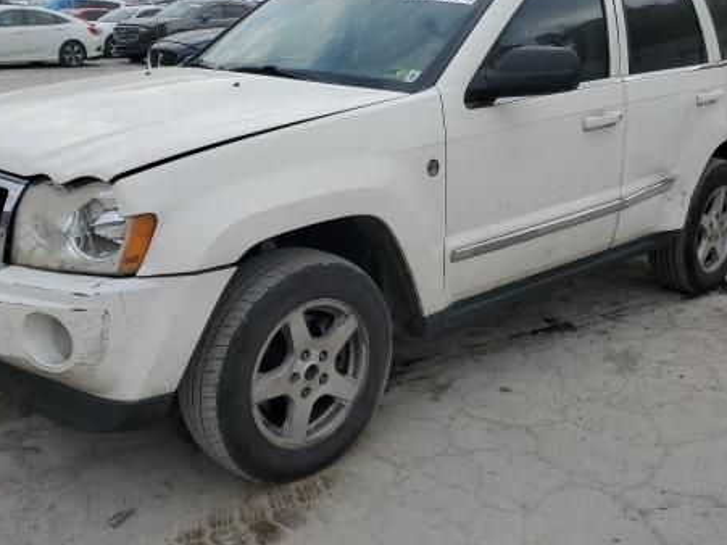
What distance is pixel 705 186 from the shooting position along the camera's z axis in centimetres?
457

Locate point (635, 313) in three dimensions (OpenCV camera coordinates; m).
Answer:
(1.41, 0.21, 4.65)

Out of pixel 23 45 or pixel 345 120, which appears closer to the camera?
pixel 345 120

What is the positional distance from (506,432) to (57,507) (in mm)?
1626

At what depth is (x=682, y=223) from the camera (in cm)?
448

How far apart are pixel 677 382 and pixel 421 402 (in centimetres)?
112

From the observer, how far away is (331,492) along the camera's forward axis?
3.00 meters

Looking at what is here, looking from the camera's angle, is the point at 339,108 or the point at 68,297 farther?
the point at 339,108

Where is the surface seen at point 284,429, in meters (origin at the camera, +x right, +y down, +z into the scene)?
(-0.26, 0.52, 2.99)

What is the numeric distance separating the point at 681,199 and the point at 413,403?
1.82 meters

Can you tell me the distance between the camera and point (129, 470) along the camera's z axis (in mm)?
3143

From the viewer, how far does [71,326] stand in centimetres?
241

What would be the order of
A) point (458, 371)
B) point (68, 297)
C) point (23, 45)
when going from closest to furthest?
point (68, 297)
point (458, 371)
point (23, 45)

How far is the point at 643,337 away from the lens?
14.2ft

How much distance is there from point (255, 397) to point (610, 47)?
7.40 feet

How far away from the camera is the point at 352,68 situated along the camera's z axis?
344 centimetres

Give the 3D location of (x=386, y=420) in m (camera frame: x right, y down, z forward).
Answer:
(0.09, 0.57, 3.49)

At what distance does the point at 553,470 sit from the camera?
10.3 feet

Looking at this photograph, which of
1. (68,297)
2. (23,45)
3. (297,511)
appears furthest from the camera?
(23,45)

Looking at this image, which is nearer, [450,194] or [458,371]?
[450,194]

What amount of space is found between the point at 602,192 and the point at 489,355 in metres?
0.89

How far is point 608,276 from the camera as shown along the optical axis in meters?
5.28

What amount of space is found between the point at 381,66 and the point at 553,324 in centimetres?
176
